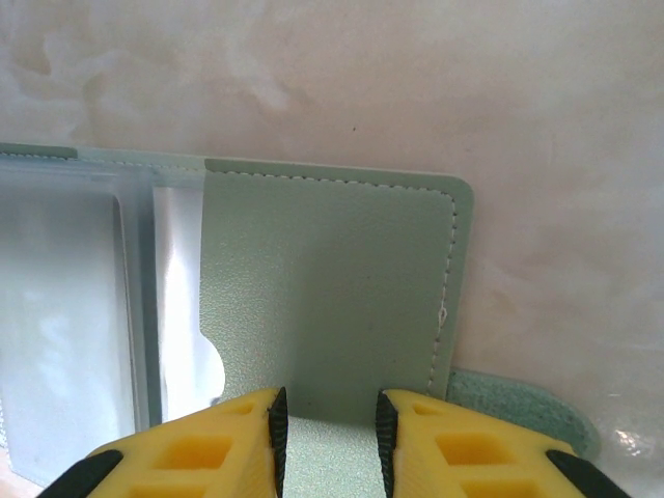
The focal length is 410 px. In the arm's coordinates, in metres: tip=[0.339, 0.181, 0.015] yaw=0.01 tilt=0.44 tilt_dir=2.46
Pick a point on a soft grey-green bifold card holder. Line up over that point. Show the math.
Soft grey-green bifold card holder: at (333, 267)
Going straight down, the gripper lands at: (336, 404)
Offset right in the image ~ -0.001 m
Offset up in the image ~ 0.032 m
Image right, in the arm's axes = (cos(yaw), sin(yaw)) = (cos(0.01), sin(0.01)) = (1.000, 0.010)
Image up, in the arm's axes = (-sin(yaw), cos(yaw)) = (-0.010, 1.000)
Move = offset right * image right + offset up * image up = -0.001 * (1.000, 0.010) + 0.032 * (-0.010, 1.000) = (-0.001, 0.032) m
Target = tip + move = (0.339, 0.181) + (-0.001, 0.032) = (0.338, 0.213) m
Length of the move = sqrt((-0.001)**2 + 0.032**2) = 0.032 m
Already lined up (within 0.02 m)? 0.032 >= 0.02, so no
